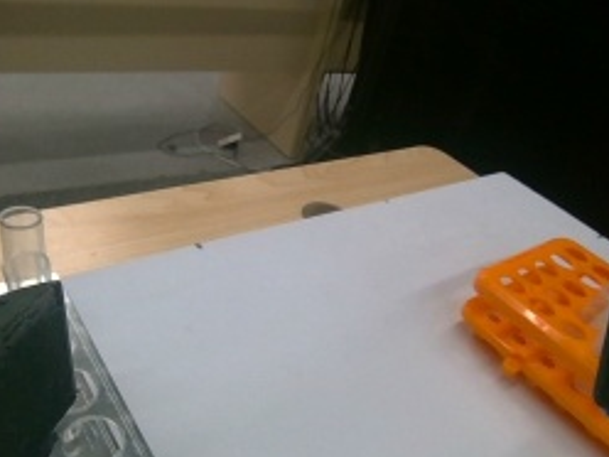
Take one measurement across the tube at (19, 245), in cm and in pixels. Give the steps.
Physical size ≈ 1.4 cm
Opposite edges: (3, 249), (41, 242)
Apparent size = √((41 - 3)² + (249 - 242)²) = 39 px
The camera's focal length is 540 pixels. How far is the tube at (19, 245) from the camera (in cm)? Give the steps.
Depth = focal length × physical size / apparent size = 540 × 1.4 / 39 = 19.4 cm
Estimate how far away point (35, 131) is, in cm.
179.3
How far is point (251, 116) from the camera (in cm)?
213.4
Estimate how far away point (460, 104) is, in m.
1.342
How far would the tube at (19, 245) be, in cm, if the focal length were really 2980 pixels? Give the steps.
Depth = focal length × physical size / apparent size = 2980 × 1.4 / 39 = 107.0 cm
